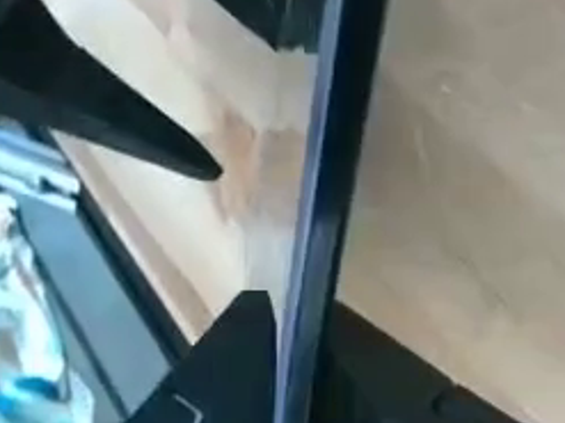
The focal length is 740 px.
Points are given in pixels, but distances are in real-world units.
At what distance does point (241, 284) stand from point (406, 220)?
7.9 cm

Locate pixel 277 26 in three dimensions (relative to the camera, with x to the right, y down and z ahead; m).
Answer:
(-0.002, -0.052, 0.211)

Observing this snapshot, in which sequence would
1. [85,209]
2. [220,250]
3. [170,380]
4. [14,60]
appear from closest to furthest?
1. [170,380]
2. [14,60]
3. [220,250]
4. [85,209]

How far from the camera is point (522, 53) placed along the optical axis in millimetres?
165

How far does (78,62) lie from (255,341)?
0.107 metres

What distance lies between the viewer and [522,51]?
16.4cm

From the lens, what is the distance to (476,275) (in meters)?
0.182

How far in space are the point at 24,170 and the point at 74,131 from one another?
0.193 meters

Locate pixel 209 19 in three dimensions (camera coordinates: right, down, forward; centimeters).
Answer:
(-2.5, -6.5, 25.2)

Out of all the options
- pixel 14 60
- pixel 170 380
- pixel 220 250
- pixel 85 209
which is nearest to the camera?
pixel 170 380

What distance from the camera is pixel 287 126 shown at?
0.227 metres

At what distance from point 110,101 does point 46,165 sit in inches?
7.57

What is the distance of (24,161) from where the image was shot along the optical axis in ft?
1.166

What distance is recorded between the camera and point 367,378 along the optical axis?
7.8 centimetres

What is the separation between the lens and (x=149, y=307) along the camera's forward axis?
0.311 metres

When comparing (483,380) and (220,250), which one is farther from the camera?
(220,250)

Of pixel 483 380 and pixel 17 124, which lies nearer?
pixel 483 380

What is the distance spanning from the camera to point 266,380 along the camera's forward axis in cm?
7.6

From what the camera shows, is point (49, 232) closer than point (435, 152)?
No

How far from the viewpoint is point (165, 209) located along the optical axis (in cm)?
29.1

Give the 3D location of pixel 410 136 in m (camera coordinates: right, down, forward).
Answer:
(0.032, -0.019, 0.192)

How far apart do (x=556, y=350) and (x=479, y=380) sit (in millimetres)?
24
